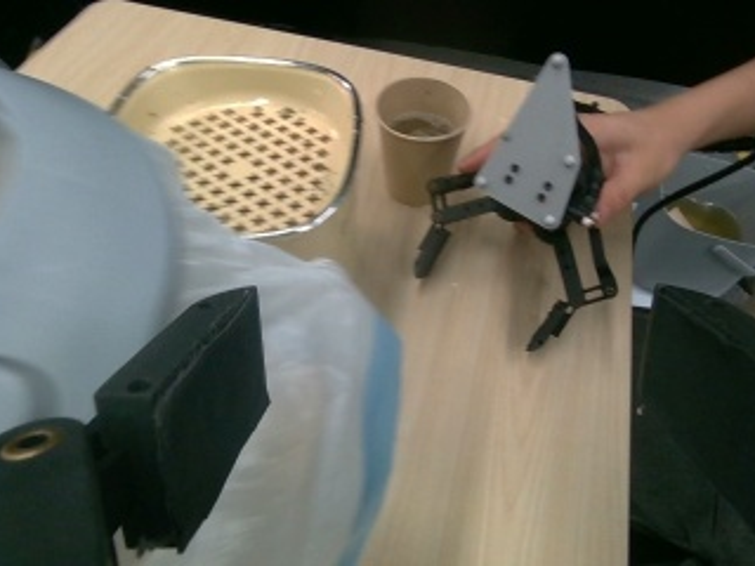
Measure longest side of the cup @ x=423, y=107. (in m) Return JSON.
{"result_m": 0.098}
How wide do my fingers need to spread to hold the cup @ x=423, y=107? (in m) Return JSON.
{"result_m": 0.057}
